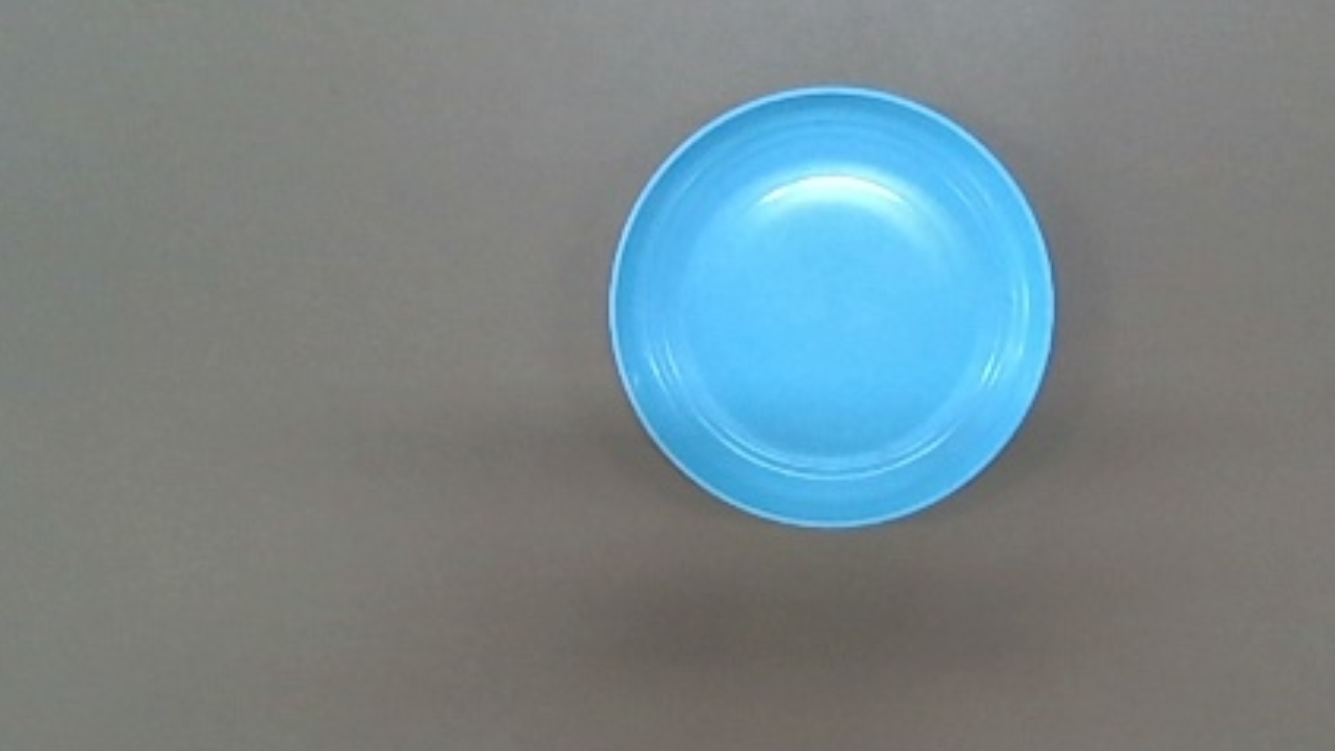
Give me the width of the blue plate seen at (828, 304), please. I need it in mm. Answer: 197 millimetres
